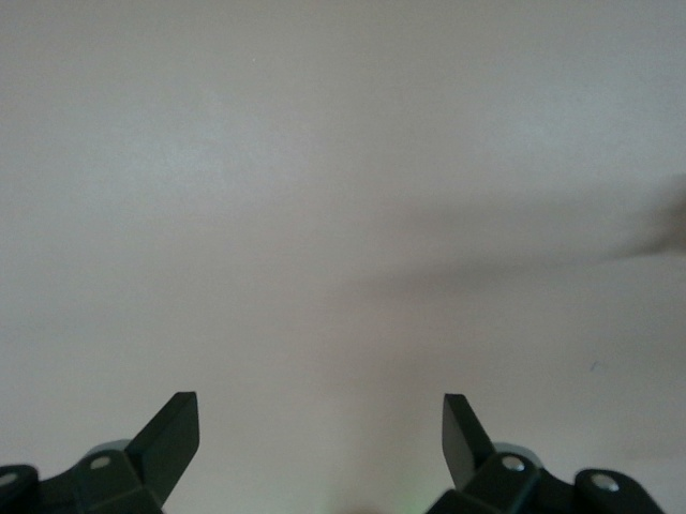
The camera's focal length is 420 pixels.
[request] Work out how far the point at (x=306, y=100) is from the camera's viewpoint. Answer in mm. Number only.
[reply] 566
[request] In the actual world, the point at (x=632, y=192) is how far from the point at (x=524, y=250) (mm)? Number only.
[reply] 175
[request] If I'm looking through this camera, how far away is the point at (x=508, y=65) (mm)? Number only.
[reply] 563
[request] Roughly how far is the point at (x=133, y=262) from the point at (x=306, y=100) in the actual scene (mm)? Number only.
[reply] 342
